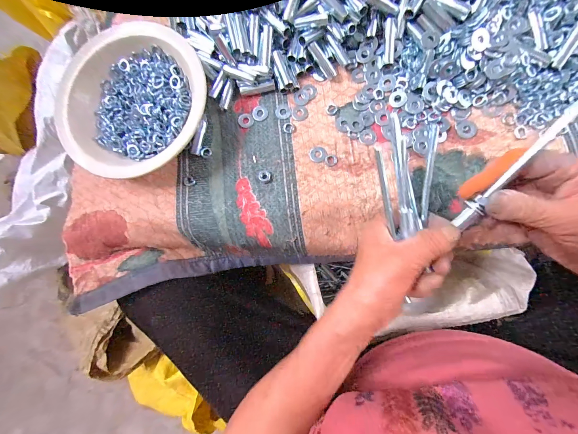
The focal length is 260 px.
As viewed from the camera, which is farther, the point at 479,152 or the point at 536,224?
the point at 479,152

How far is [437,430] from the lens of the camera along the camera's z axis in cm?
18.3

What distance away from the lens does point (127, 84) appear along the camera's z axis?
30.1cm

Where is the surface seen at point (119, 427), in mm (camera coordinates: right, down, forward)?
(-480, 596, 732)

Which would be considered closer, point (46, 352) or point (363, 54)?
point (363, 54)

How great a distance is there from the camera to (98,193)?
1.026 ft

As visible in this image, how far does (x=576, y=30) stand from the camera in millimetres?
246

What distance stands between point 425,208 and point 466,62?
16.0 centimetres

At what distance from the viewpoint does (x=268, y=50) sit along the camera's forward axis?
0.970ft

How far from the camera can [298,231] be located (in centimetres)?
29.2

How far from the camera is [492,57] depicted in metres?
0.254

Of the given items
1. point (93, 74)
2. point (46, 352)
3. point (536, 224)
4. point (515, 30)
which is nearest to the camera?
point (536, 224)

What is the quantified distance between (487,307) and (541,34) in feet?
1.017

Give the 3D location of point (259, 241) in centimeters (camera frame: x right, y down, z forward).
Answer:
(-3.4, 2.8, 29.7)

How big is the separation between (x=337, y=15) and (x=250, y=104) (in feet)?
0.423

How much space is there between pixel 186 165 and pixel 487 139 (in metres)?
0.331

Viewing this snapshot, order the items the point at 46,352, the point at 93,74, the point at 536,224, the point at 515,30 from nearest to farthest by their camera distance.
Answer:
the point at 536,224, the point at 515,30, the point at 93,74, the point at 46,352

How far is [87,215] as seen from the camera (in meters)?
0.305

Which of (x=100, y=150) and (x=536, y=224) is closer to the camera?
(x=536, y=224)

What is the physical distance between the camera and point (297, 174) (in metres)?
0.293

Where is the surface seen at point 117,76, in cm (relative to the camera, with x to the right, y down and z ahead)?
(-20.0, -16.4, 30.1)

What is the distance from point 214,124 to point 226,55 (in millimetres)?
77

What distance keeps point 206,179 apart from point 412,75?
260 mm
